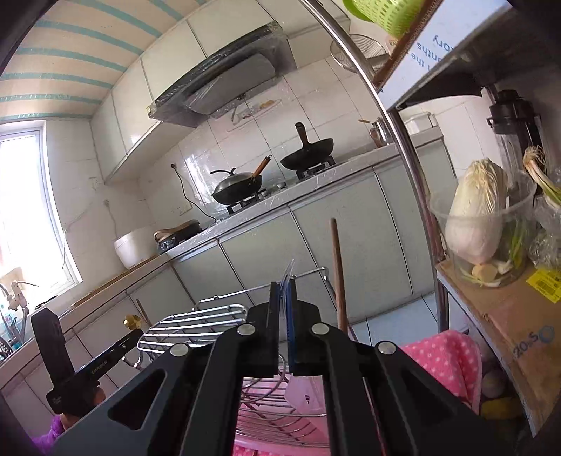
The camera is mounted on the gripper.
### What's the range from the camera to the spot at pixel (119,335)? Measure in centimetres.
66.0 centimetres

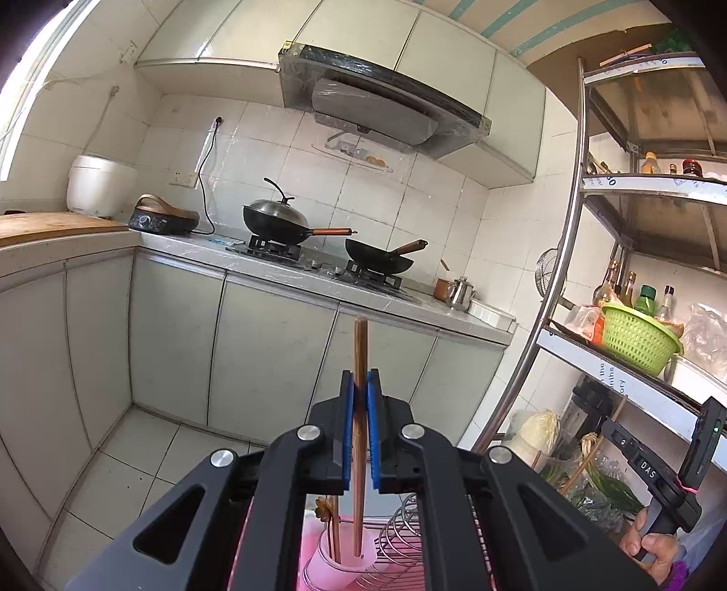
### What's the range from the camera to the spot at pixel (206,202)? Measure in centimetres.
123.8 centimetres

